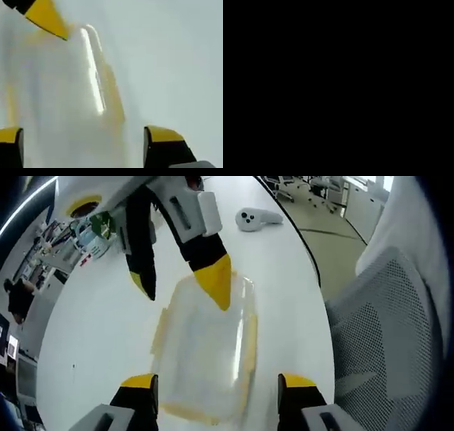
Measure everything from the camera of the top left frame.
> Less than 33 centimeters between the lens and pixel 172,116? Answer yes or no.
Yes
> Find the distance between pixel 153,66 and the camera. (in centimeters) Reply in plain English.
That's 23.2 centimeters.
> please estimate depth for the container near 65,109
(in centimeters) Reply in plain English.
About 21.8 centimeters.
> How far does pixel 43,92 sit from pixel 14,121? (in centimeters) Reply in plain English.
Close to 6.9 centimeters.
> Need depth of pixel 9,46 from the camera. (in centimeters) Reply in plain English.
Close to 23.8 centimeters.
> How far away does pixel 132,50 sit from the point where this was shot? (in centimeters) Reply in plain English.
Estimated at 23.7 centimeters.
